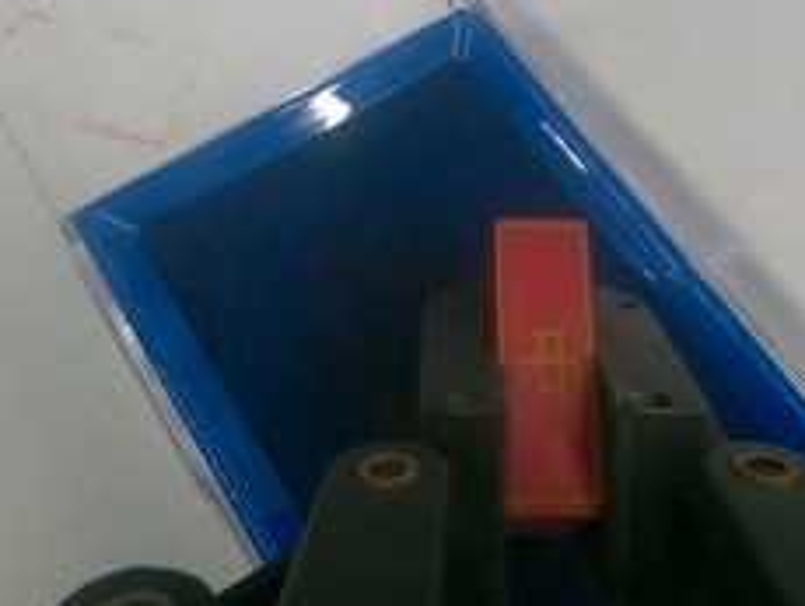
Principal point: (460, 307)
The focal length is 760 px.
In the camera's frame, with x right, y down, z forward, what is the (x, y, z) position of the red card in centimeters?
(1.0, 0.6, 8.8)
